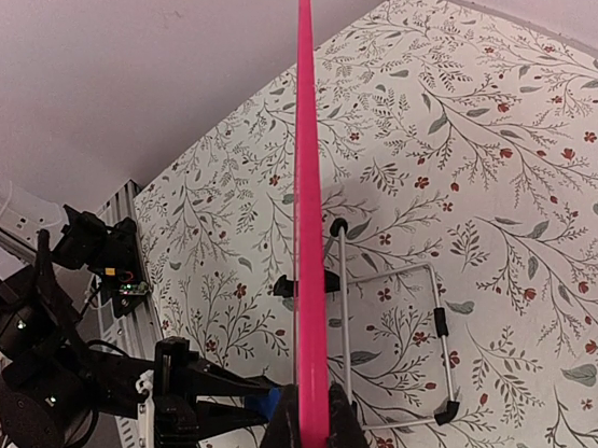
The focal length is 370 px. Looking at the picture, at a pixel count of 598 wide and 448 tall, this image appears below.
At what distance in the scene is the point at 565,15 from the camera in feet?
1.232

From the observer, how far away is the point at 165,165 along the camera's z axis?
74.3 cm

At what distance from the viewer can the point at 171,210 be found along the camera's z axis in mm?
590

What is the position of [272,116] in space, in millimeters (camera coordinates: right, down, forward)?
(-46, -179, 595)

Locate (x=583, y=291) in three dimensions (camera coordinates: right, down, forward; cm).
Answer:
(25.4, 6.3, 25.7)

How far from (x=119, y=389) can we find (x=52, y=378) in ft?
0.190

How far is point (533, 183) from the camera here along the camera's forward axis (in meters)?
0.328

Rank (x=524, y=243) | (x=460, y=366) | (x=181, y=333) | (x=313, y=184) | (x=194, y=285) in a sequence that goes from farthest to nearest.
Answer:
(x=194, y=285), (x=181, y=333), (x=524, y=243), (x=460, y=366), (x=313, y=184)

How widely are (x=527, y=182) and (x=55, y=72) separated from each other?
739 mm

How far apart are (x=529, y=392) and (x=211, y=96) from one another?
704 mm

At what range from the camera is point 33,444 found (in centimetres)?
19.0

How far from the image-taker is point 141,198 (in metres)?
0.664

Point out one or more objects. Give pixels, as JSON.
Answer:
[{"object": "wire stand", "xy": [393, 320]}]

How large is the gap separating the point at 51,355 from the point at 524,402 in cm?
39.1

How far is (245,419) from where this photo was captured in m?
0.282

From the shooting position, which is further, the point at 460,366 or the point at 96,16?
the point at 96,16

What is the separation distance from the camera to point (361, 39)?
1.970ft

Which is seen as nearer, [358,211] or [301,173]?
[301,173]
